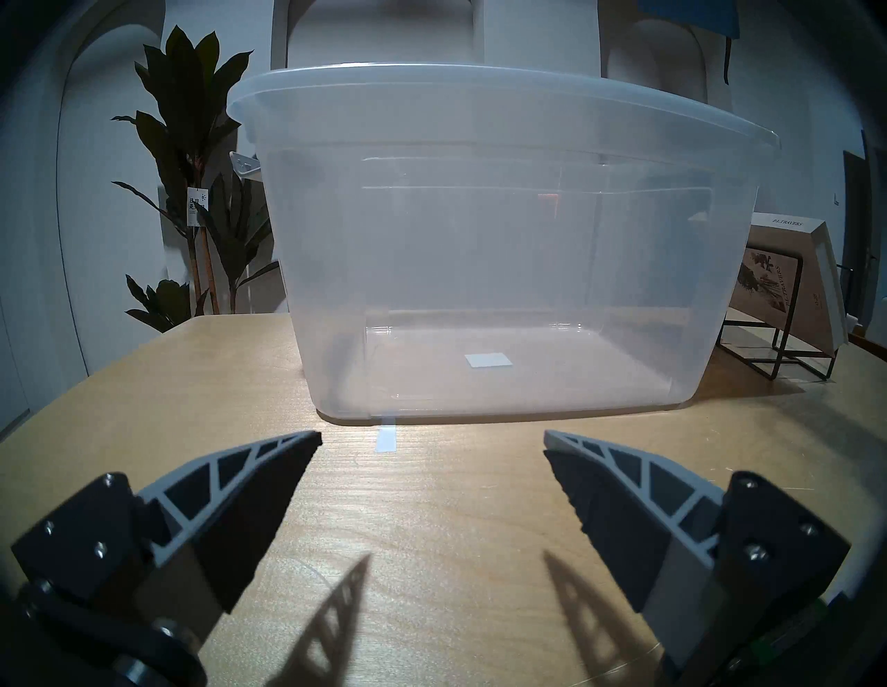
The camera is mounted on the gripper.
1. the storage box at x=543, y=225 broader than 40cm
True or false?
False
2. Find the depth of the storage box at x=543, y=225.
20.7cm from the camera.
